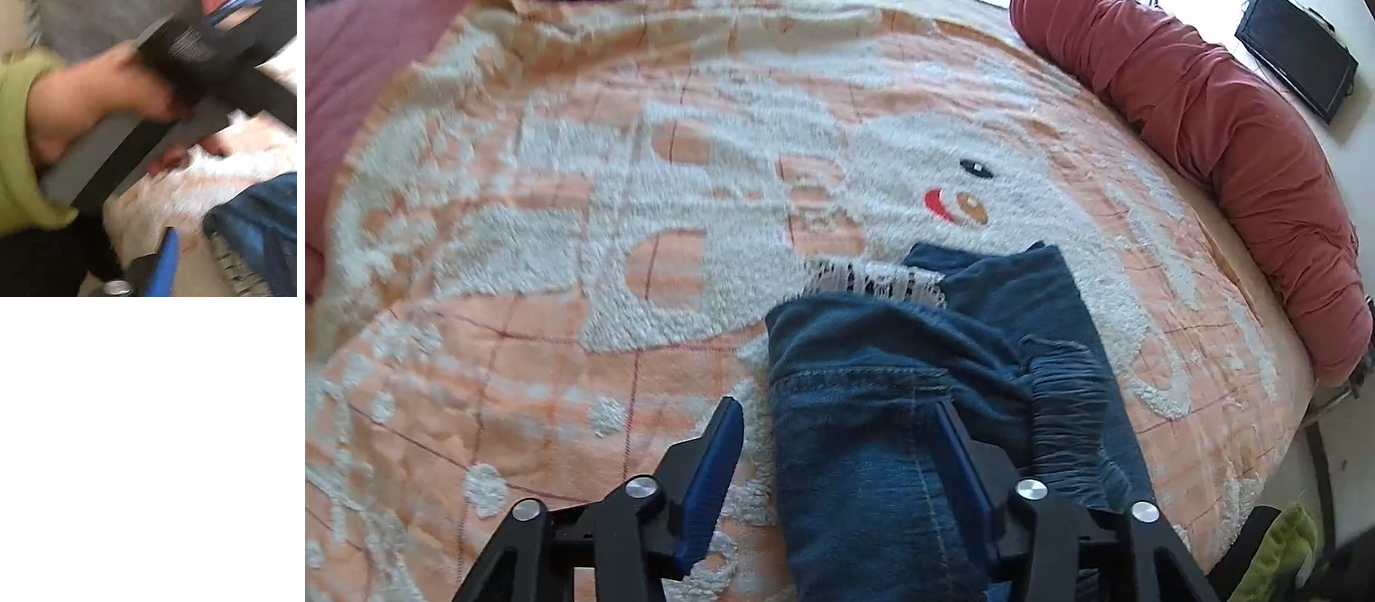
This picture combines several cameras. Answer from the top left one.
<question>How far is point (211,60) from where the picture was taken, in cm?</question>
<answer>10.3 cm</answer>
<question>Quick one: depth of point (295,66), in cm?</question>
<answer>45.5 cm</answer>
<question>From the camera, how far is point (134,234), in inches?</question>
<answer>10.0 in</answer>
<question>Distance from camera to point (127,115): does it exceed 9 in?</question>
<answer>Nope</answer>
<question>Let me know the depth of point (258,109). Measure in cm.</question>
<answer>11.4 cm</answer>
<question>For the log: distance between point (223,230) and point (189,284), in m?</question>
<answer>0.052 m</answer>
